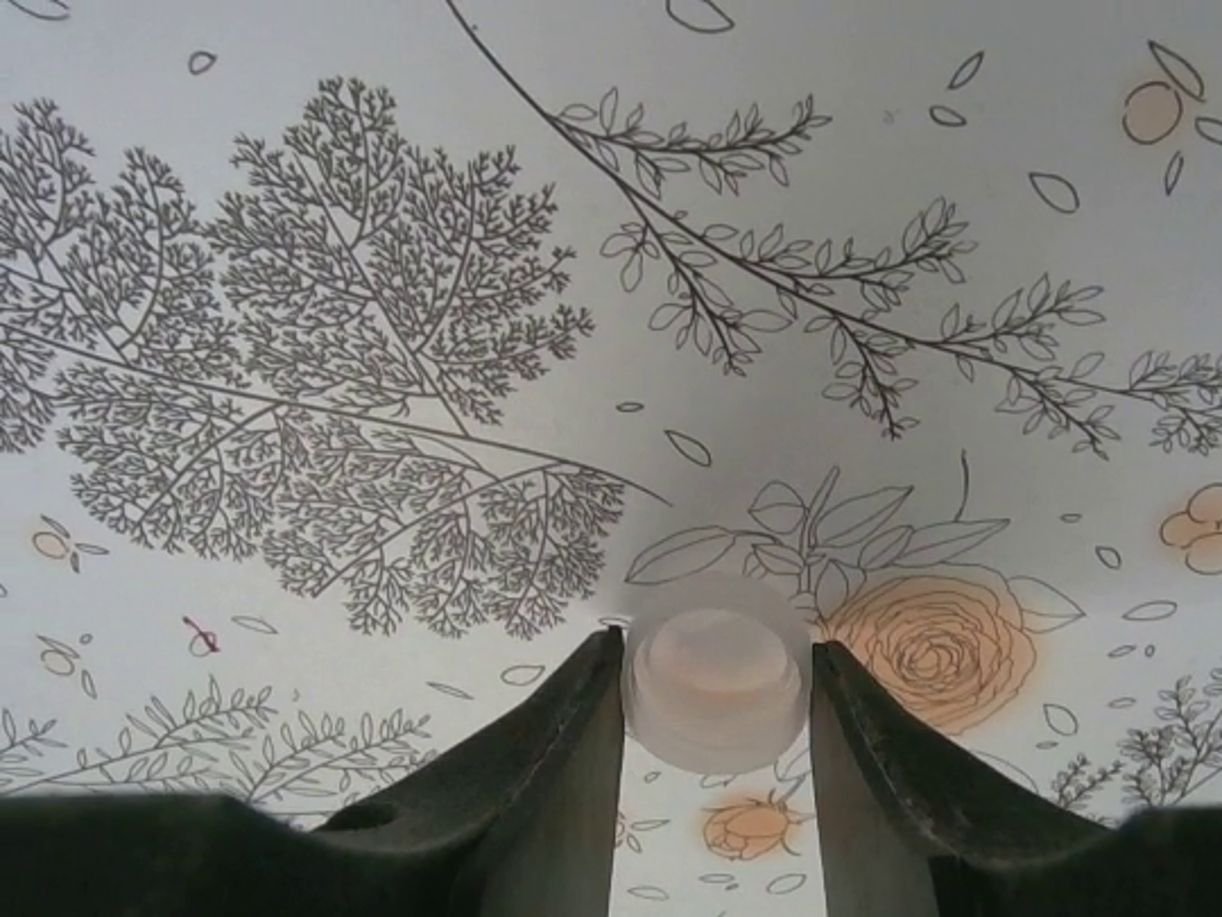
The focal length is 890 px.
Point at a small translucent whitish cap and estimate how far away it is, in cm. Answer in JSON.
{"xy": [716, 655], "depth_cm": 15.3}
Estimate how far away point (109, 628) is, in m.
0.163
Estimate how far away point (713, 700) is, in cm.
15.3
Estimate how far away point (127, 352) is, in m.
0.134
